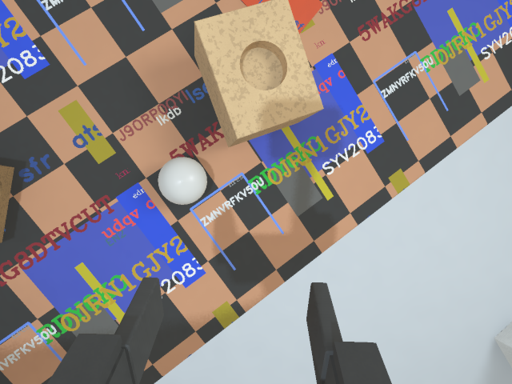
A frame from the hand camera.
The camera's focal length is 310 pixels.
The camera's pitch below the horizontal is 79°.
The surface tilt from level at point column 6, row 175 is 90°.
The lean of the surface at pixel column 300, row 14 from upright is 90°.
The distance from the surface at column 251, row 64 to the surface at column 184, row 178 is 4 inches.
